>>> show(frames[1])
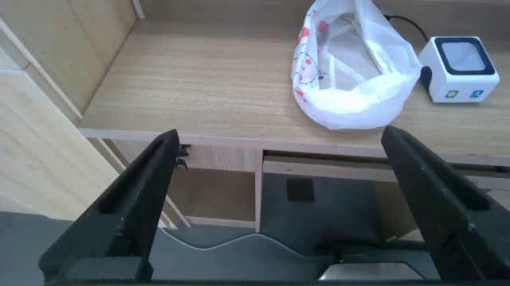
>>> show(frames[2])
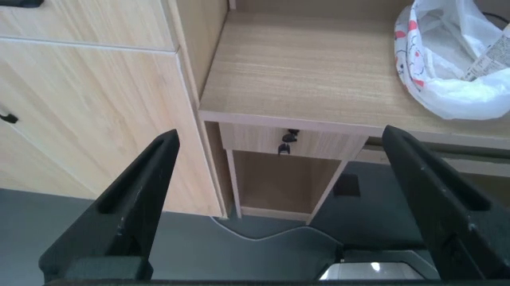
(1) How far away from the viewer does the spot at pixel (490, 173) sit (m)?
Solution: About 0.559 meters
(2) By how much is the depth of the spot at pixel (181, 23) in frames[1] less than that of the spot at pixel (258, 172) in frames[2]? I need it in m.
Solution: 0.437 meters
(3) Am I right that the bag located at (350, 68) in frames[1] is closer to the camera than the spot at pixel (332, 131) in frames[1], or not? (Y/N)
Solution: N
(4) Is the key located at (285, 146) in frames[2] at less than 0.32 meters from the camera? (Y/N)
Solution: N
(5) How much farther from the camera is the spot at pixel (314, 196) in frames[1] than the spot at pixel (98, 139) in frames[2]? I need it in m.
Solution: 0.534 meters
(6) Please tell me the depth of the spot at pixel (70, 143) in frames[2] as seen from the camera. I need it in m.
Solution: About 0.631 meters
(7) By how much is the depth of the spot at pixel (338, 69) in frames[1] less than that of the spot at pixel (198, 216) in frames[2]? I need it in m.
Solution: 0.573 meters
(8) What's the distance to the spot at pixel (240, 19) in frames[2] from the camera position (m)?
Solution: About 0.608 meters
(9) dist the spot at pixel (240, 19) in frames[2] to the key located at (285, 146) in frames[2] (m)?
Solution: About 0.328 meters
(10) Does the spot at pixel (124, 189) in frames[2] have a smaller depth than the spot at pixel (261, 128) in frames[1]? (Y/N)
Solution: Y
